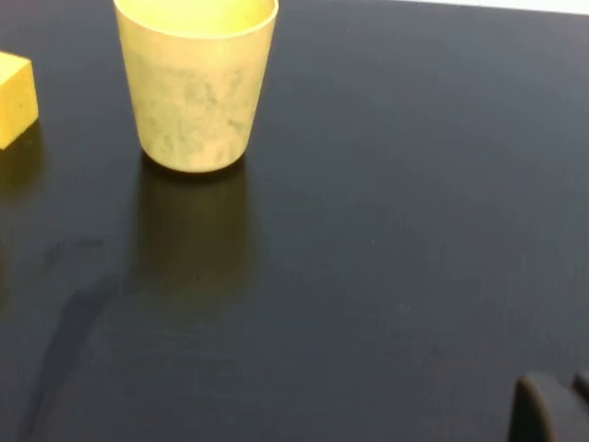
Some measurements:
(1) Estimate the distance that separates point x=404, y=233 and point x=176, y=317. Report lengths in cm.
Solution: 12.3
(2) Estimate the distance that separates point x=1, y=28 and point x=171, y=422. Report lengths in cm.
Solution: 31.5
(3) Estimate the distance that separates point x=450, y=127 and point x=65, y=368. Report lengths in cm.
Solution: 26.7
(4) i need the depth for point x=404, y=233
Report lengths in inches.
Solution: 14.4
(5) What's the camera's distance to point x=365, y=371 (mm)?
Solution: 301
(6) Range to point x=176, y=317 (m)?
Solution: 0.310
